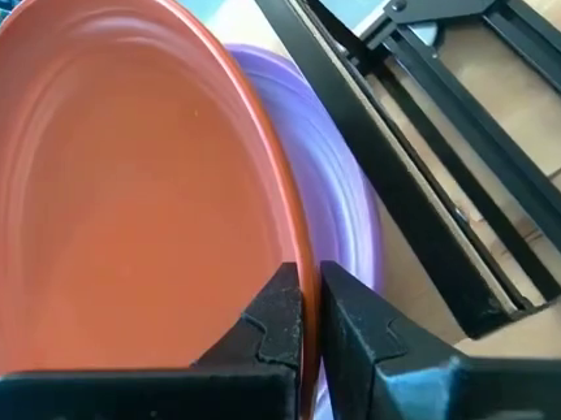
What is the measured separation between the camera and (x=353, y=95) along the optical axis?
5.25 inches

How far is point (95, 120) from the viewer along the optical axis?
17.2 cm

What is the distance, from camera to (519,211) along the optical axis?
10.21 inches

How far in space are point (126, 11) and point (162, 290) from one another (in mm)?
102

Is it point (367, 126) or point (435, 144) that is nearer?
point (367, 126)

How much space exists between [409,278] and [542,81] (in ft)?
0.49

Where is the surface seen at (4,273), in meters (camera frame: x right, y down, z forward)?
(-0.137, 0.032, 0.205)

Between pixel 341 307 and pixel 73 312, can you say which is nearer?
pixel 341 307

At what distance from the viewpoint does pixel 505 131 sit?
0.860 feet

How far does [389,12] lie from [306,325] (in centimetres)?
29.3

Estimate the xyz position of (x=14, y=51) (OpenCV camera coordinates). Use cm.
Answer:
(-10.4, -6.2, 16.2)

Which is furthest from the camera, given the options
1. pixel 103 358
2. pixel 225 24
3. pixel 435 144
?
pixel 435 144

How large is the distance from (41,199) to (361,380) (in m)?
0.18

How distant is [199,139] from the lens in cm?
14.7

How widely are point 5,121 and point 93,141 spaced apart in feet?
0.15

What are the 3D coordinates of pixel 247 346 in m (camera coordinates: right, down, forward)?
(-0.005, 0.021, 0.064)

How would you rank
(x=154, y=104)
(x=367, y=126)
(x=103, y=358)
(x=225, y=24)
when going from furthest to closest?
(x=225, y=24)
(x=103, y=358)
(x=154, y=104)
(x=367, y=126)

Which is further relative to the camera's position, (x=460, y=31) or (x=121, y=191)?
(x=460, y=31)

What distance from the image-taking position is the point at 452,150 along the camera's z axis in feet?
0.95

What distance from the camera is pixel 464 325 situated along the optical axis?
0.10m

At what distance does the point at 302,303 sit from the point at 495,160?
227 millimetres

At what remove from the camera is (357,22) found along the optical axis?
0.34m

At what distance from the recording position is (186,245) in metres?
0.16
